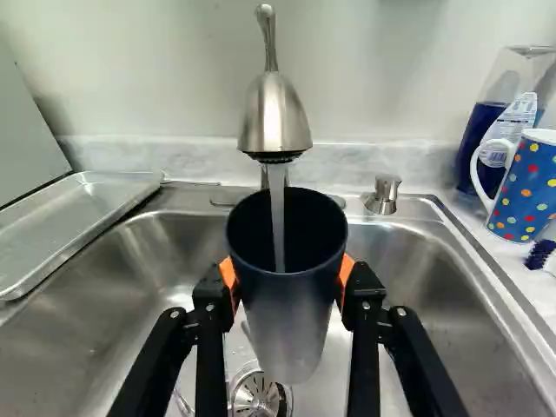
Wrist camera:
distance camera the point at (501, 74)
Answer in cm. 31.0
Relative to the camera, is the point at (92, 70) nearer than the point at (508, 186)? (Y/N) N
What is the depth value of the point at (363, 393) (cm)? 8.3
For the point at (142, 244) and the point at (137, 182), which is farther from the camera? point at (137, 182)
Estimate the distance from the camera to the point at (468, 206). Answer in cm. 38.3
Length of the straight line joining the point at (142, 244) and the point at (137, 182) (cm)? 17.5
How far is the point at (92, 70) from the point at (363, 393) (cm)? 64.2
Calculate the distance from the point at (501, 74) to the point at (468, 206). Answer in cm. 21.7
